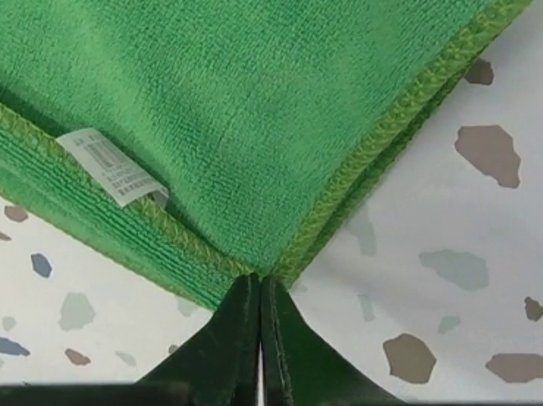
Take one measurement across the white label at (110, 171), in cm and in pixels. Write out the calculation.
True size ≈ 1.1 cm
Opposite edges: (100, 184), (125, 155)
Size in the image = √((125 − 100)² + (184 − 155)²) = 38 px
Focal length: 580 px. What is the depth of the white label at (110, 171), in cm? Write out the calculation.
Depth = focal length × true size ÷ size in the image = 580 × 1.1 ÷ 38 = 16.8 cm
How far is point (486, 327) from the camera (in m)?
0.172
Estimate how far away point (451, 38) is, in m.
0.125
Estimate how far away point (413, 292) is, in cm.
17.1
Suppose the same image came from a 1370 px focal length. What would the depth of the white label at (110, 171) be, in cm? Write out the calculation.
Depth = focal length × true size ÷ size in the image = 1370 × 1.1 ÷ 38 = 39.7 cm
